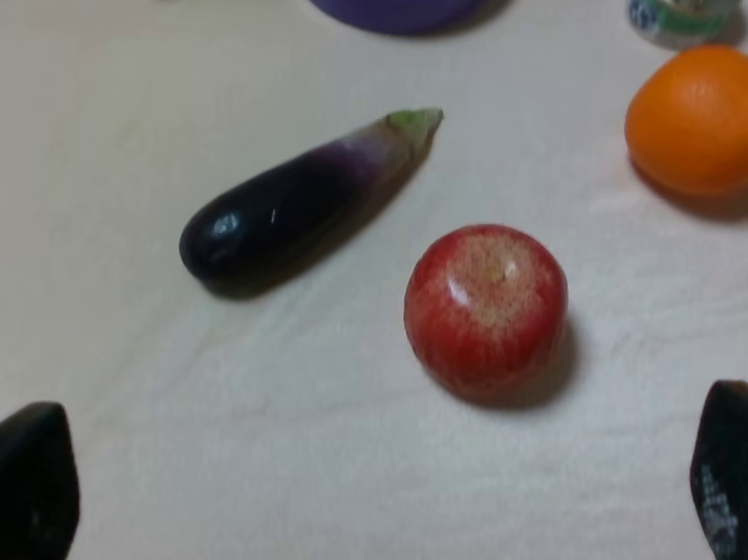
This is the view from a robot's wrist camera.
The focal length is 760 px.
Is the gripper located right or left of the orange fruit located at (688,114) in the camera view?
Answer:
left
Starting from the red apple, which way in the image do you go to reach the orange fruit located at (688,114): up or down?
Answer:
up
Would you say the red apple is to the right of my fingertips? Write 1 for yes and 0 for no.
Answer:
1
